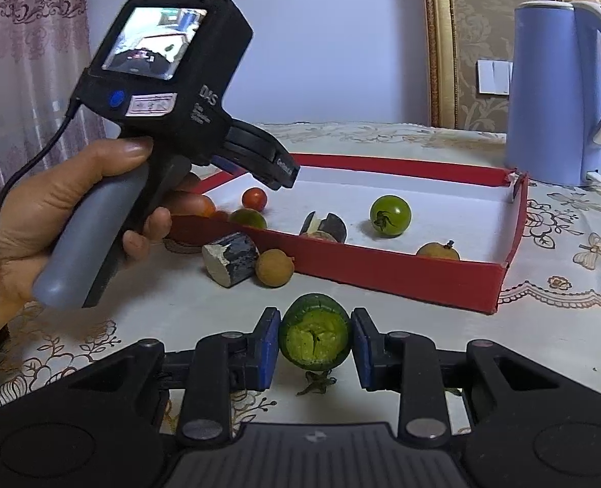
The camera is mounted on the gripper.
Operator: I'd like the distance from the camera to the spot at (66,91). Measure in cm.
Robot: 119.7
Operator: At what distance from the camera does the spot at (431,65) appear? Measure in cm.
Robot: 87.1
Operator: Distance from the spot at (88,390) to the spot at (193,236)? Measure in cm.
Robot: 28.4
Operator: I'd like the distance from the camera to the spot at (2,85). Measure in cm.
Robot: 90.7
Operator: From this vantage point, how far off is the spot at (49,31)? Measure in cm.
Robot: 103.7
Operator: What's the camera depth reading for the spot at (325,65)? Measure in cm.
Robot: 105.0
